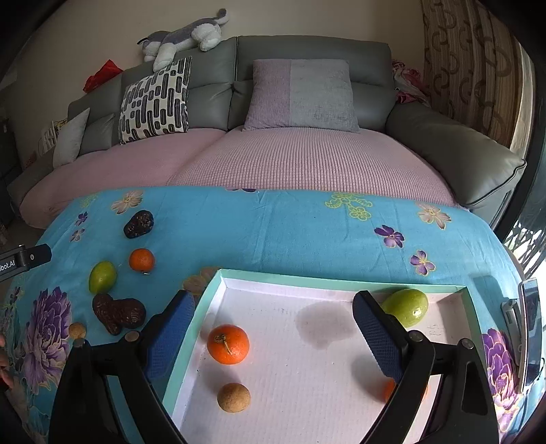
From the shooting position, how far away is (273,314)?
196 millimetres

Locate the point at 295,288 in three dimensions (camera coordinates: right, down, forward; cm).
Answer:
(2.3, 5.2, 20.0)

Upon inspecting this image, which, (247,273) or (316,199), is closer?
(247,273)

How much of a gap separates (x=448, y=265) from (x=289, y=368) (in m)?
0.259

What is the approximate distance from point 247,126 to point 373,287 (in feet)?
2.191

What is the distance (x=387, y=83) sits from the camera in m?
0.692

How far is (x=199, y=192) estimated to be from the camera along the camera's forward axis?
1.188ft

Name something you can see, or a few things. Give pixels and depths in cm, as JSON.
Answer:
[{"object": "green fruit", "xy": [408, 306], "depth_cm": 15.4}, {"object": "tray", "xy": [212, 301], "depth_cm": 19.4}, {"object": "brown ball", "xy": [234, 397], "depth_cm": 12.0}]

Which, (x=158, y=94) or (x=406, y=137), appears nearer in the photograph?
(x=406, y=137)

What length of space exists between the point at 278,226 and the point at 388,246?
6.18 inches

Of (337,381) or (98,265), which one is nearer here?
(337,381)

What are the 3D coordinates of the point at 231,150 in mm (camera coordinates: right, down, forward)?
(-106, -224, 517)

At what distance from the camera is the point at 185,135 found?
71.5cm

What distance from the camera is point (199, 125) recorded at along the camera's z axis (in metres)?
0.822

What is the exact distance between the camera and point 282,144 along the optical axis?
52.3cm

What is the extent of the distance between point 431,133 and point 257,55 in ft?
2.699

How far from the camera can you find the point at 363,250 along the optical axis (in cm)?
25.2

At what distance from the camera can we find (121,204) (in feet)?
1.173
